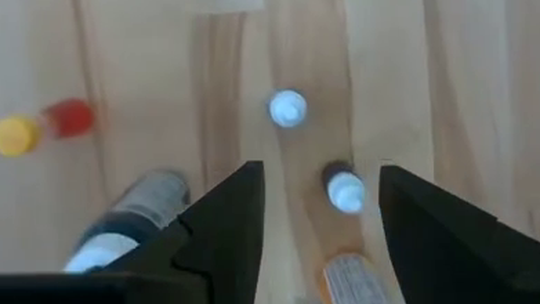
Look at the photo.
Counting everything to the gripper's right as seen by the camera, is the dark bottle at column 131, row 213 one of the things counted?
no

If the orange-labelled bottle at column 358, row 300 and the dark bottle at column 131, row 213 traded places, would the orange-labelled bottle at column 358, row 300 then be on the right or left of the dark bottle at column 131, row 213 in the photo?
left

